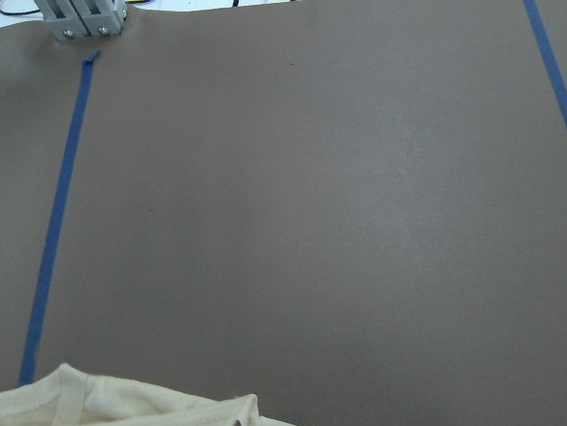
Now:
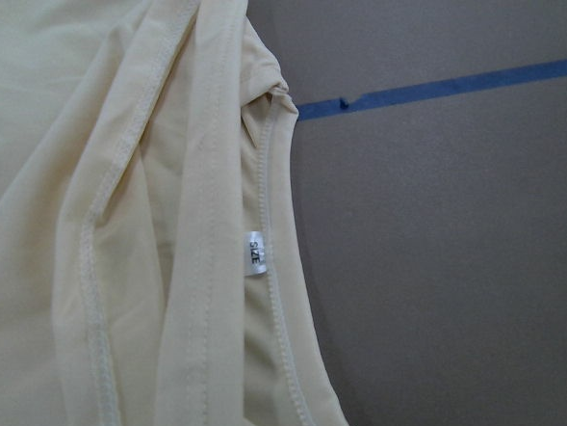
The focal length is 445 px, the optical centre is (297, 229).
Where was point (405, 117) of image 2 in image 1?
out of view
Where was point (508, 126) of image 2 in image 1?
out of view
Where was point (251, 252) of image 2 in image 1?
out of view
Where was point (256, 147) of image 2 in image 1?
out of view
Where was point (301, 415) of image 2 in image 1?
out of view
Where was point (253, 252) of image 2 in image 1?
out of view
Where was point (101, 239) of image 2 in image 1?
out of view
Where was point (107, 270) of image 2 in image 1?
out of view
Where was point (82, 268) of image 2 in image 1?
out of view
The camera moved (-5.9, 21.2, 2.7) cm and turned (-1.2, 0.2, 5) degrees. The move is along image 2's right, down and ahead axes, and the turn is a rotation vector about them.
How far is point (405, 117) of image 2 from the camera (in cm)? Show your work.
Same point in image 1: out of view, so can't triangulate
Estimated depth: about 22.5 cm
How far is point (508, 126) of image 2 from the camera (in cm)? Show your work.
Same point in image 1: out of view, so can't triangulate
Estimated depth: about 21.7 cm
